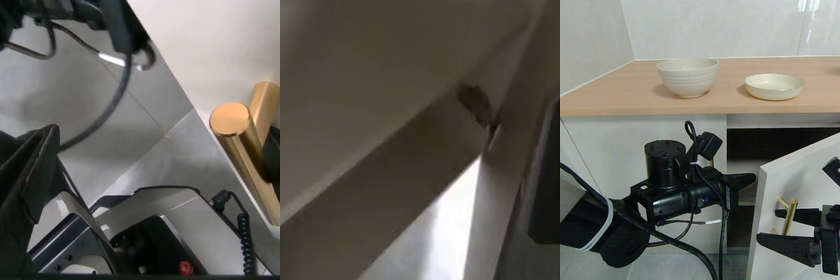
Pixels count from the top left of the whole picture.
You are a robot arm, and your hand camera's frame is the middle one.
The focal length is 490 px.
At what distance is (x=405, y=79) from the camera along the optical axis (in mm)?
472

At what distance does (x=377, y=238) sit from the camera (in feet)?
2.077

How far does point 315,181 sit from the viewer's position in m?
0.398

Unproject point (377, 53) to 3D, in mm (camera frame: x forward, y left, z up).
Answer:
(486, 38, 82)

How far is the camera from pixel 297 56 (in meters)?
0.471

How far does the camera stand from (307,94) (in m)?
0.447

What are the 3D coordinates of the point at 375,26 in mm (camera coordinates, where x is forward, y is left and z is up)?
(508, 42, 112)

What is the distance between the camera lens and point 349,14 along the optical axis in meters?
0.514

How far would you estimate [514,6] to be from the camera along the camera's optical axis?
1.852 feet

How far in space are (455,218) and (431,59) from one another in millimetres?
441

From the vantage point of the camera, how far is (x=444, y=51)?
50.1cm

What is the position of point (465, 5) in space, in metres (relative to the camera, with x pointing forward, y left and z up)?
(0.550, -0.051, 0.150)

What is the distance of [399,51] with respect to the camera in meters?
0.491
